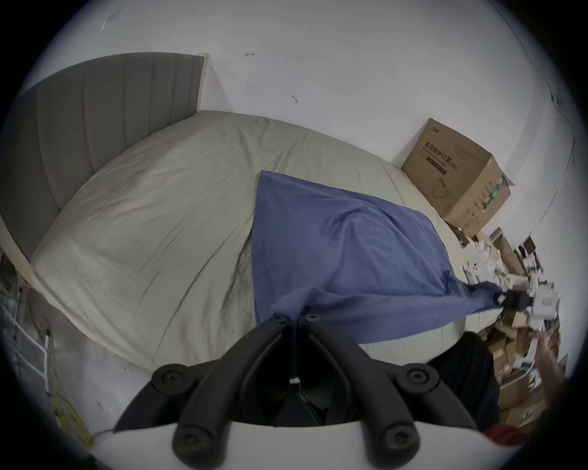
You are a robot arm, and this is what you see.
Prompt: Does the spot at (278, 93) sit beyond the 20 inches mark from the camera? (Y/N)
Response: Y

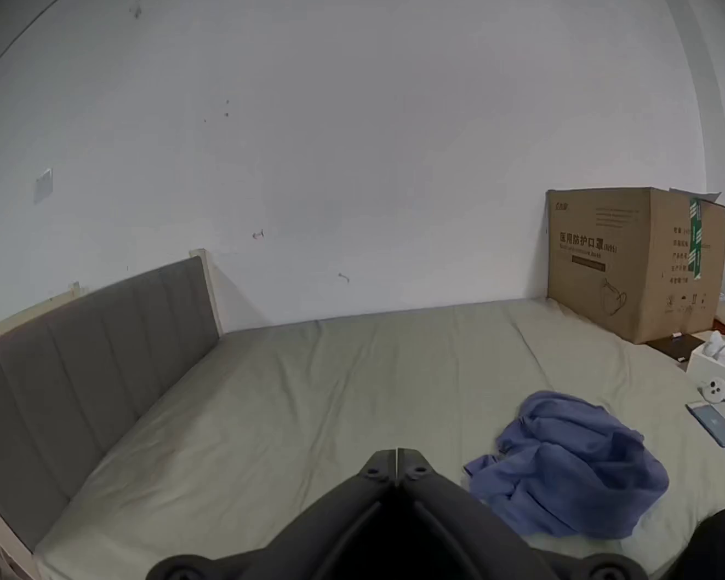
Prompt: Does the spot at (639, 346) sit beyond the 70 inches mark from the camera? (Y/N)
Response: N

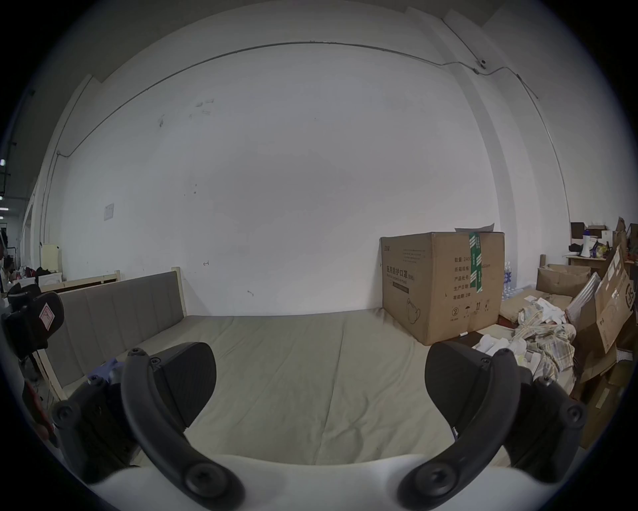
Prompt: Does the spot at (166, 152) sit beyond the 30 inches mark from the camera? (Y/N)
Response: Y

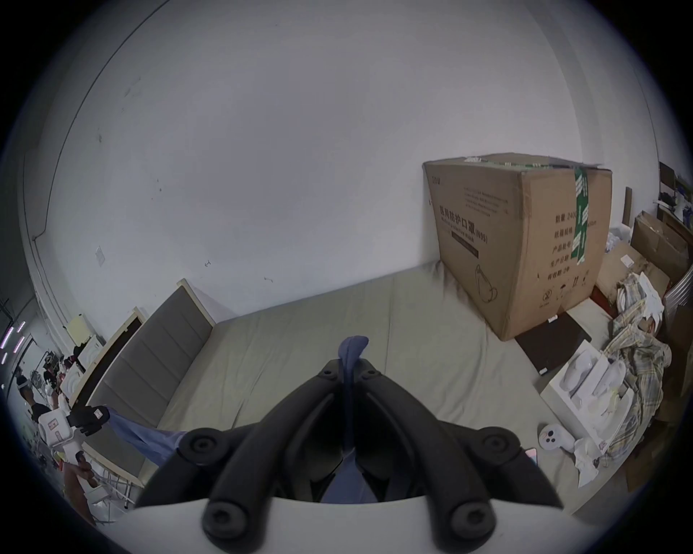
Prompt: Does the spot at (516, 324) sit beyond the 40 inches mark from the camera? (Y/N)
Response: N

